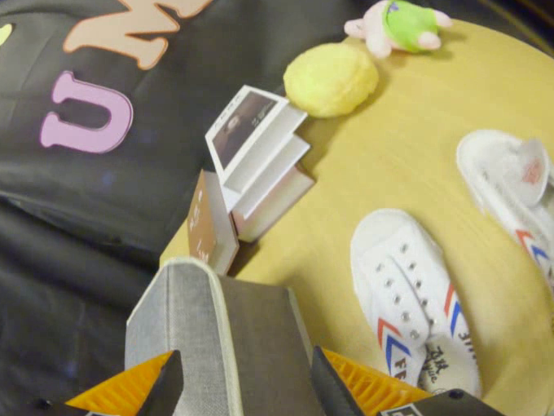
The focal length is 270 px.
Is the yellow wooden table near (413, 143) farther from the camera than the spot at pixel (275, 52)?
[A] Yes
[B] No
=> B
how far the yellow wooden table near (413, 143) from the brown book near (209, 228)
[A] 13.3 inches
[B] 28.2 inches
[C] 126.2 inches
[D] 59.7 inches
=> A
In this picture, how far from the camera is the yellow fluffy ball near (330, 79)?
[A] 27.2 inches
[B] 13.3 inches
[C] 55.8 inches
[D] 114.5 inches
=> B
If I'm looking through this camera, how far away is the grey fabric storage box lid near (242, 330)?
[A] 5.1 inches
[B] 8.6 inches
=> B
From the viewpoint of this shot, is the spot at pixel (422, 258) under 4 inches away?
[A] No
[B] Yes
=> A
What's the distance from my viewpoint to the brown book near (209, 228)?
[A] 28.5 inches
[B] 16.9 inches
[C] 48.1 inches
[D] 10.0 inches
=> B
